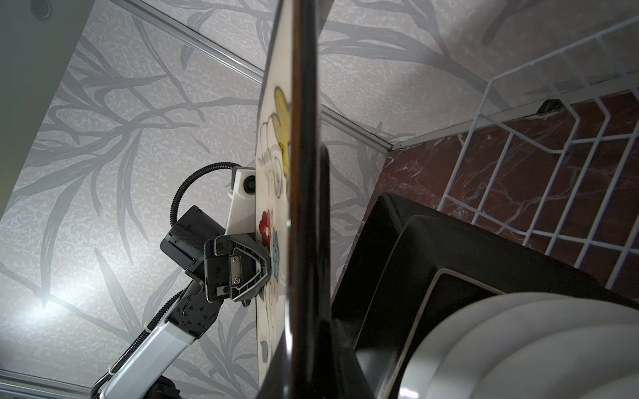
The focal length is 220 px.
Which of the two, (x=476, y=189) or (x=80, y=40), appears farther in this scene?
(x=80, y=40)

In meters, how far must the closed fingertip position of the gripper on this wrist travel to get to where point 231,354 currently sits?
0.831

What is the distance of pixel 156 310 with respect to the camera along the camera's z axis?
695 millimetres

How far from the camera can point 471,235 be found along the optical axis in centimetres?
18.6

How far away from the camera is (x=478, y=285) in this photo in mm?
172

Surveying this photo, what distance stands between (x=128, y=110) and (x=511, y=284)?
88.0cm

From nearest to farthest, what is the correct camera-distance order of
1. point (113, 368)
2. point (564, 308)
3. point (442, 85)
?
point (564, 308), point (113, 368), point (442, 85)

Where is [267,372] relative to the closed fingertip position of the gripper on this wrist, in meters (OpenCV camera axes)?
(-0.011, -0.006, -0.032)

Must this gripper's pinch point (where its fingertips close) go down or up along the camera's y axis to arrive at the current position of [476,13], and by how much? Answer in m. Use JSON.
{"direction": "up", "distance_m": 0.285}

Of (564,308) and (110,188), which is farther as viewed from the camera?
(110,188)

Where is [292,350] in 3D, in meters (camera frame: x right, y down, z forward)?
(-0.005, 0.038, 0.062)

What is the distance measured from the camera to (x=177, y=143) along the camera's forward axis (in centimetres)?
67.7

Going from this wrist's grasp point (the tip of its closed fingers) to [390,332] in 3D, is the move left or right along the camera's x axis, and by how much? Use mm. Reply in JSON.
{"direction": "right", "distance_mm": 67}

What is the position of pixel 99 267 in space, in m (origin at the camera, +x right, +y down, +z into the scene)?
(-0.618, 0.182, 0.655)

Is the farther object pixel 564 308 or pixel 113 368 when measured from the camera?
pixel 113 368

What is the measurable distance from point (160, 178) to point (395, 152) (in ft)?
2.378

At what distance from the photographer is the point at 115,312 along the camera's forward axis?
0.671m

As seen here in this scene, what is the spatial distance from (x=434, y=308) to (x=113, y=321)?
2.912 ft

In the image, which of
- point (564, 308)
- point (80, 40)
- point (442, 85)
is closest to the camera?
point (564, 308)

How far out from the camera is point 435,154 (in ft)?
1.741

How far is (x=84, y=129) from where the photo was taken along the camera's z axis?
24.62 inches

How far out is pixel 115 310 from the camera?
67.1cm

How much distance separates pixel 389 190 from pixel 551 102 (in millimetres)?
363

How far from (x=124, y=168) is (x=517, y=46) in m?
0.903

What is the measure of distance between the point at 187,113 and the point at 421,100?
646mm

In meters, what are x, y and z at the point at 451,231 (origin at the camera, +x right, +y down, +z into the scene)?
(0.118, 0.024, 0.188)

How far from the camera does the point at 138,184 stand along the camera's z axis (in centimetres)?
66.2
